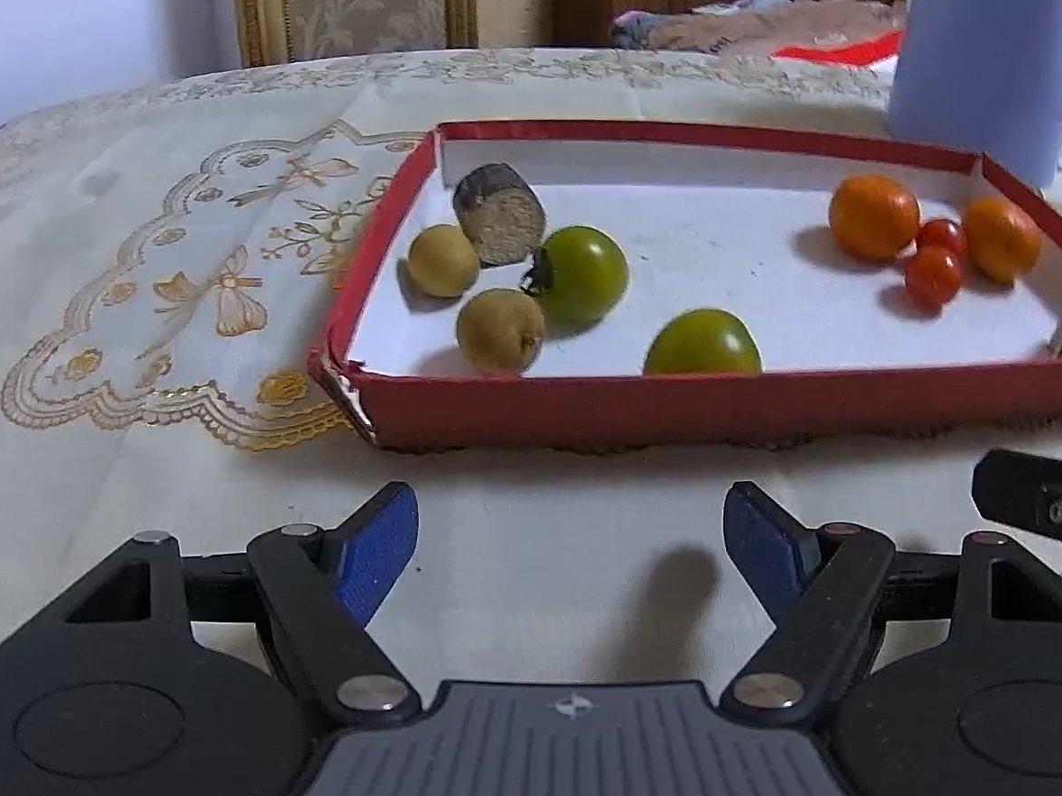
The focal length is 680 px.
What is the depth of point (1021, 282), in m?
0.285
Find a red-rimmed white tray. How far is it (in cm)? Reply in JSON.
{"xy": [715, 214], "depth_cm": 32.1}
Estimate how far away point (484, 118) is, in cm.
44.4
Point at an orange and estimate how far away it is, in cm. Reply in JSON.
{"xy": [871, 211], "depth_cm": 27.2}
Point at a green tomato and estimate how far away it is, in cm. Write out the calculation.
Pixel: (705, 340)
Endpoints: (654, 341), (753, 341)
Size in the image = 753 - 654 = 99 px
Actual size ~ 3.0 cm
Depth = focal length * actual size / size in the image = 680 * 3.0 / 99 = 20.6 cm
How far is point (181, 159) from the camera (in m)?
0.392
